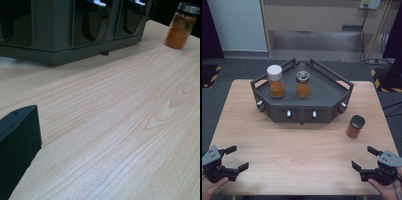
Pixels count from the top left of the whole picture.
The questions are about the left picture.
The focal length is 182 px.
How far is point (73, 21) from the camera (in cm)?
28.4
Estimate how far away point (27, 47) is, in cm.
28.5
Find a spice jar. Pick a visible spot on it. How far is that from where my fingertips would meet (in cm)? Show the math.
Where the fingertips would meet: pixel (122, 112), depth ≈ 11.4 cm
Spice jar: pixel (181, 25), depth ≈ 46.5 cm
Forward = object depth - fingertip depth = 46.5 - 11.4 = 35.1 cm
Right of the fingertips ≈ 18.3 cm
Down from the fingertips ≈ -20.1 cm
Straight-line distance = √(forward² + right² + down²) = √(35.1² + 18.3² + (-20.1)²) = 44.4 cm
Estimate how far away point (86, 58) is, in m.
0.36
